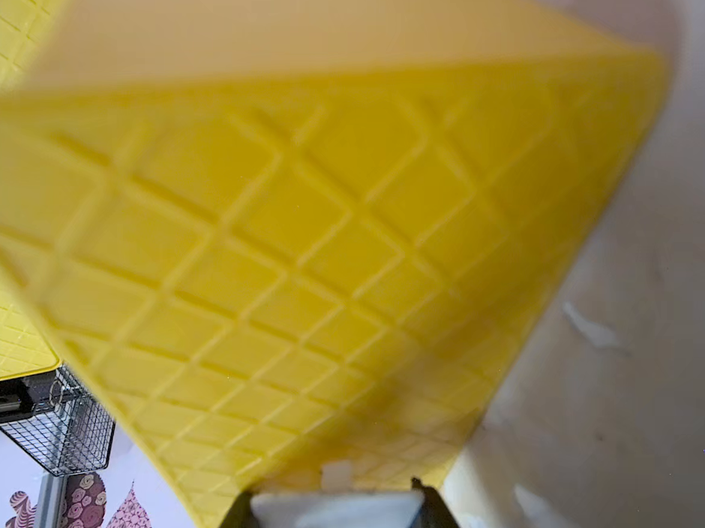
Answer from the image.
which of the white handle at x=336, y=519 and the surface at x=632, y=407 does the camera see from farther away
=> The white handle at x=336, y=519, I'd say.
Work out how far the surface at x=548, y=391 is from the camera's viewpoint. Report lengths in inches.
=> About 2.7 inches.
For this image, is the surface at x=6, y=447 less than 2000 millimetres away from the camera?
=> yep
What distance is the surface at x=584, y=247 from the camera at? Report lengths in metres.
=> It's about 0.058 metres away.
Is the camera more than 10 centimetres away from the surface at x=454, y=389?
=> nope
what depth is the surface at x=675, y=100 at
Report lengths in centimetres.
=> Roughly 4.5 centimetres from the viewpoint.
